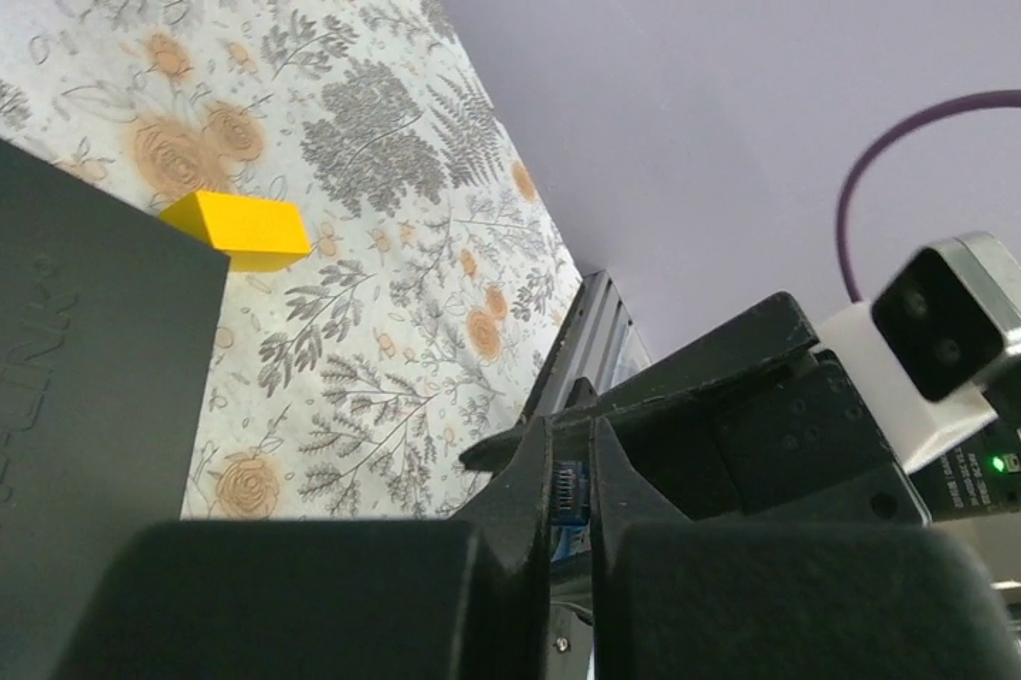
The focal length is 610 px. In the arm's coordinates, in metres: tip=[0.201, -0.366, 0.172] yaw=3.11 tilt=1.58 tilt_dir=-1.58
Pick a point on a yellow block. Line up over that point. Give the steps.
Yellow block: pixel (244, 225)
Spot straight below the gripper: (161, 550)
Error right in the image ~ -0.040 m, after correcting for the viewing angle (in raw pixels, the point is right of the landing spot)
Error up in the image ~ 0.119 m
Image right, in the arm's axes = (cos(yaw), sin(yaw)) = (cos(3.11), sin(3.11)) = (-1.000, 0.032)
Image up, in the arm's axes = (-sin(yaw), cos(yaw)) = (-0.032, -1.000)
Move = error right * image right + error up * image up = -0.040 * (-1.000, 0.032) + 0.119 * (-0.032, -1.000) = (0.036, -0.120) m
Goal = tip + move = (0.201, -0.366) + (0.036, -0.120) = (0.237, -0.486) m
Length of the move = sqrt(0.036**2 + (-0.120)**2) = 0.125 m
Lined up to begin with (within 0.02 m)? 0.125 >= 0.02, so no
